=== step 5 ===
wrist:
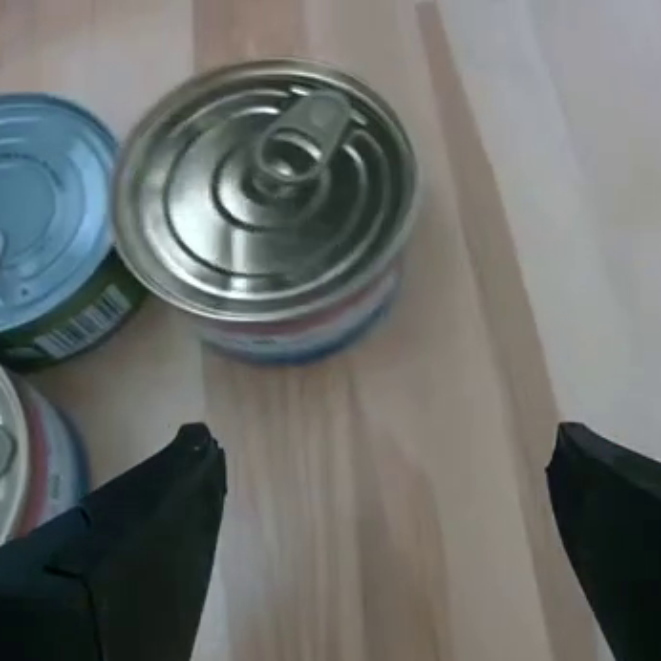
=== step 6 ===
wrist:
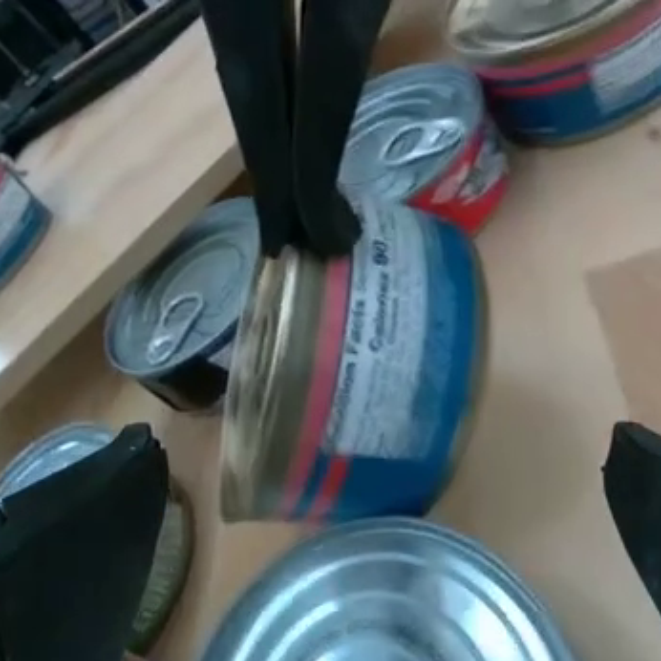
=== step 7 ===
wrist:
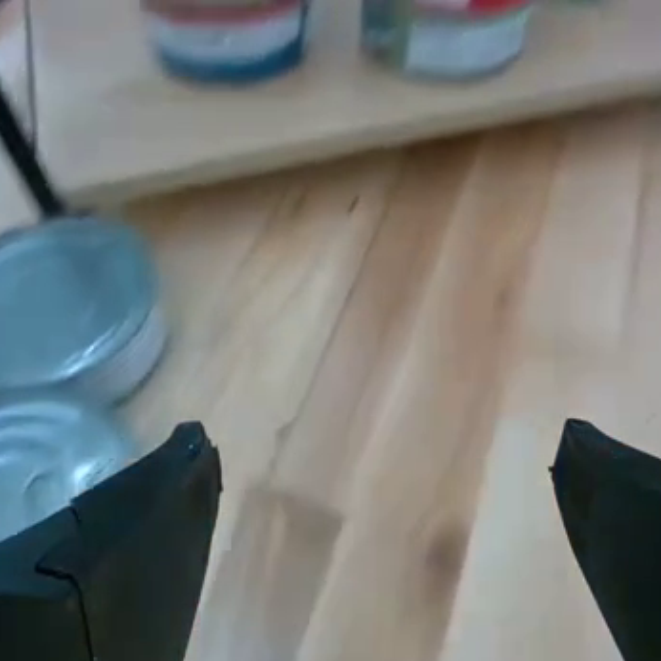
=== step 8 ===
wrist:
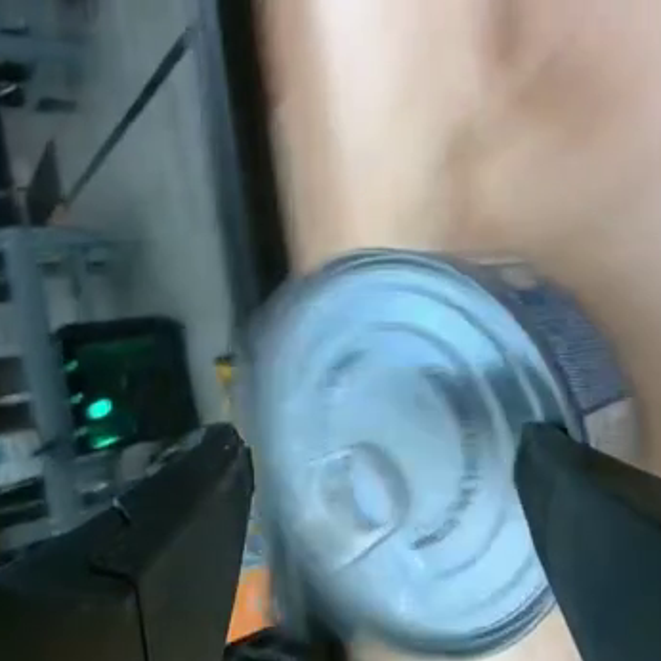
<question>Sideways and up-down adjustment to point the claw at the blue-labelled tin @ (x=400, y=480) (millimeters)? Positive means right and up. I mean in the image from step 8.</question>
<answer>5, -13</answer>
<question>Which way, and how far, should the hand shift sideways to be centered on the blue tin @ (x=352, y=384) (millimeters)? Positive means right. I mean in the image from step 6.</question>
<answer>-6</answer>
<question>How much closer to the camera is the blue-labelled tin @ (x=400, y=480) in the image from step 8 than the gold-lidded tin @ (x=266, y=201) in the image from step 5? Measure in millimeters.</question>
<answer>43</answer>
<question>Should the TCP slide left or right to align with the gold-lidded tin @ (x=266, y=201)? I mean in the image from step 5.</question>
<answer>left</answer>
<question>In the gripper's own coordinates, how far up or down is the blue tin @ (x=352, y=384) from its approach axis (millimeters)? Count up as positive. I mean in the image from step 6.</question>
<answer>9</answer>
